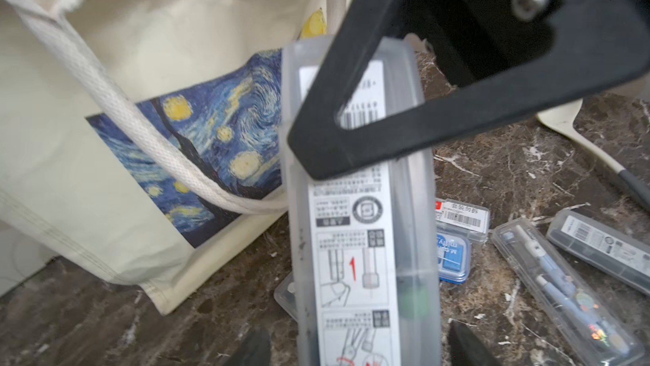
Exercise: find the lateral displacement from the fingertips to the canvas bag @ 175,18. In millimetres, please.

For the canvas bag @ 175,18: 111 mm left.

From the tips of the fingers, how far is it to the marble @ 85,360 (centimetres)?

Looks like 34.6 cm.

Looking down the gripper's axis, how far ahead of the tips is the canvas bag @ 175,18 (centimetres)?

Close to 12.5 cm.

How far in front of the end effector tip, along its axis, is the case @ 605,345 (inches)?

Approximately 3.1 in.

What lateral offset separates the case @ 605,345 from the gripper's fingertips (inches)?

Should be 8.1 in right.

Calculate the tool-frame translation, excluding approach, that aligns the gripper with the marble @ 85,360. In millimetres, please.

Shift 277 mm left and 179 mm down.

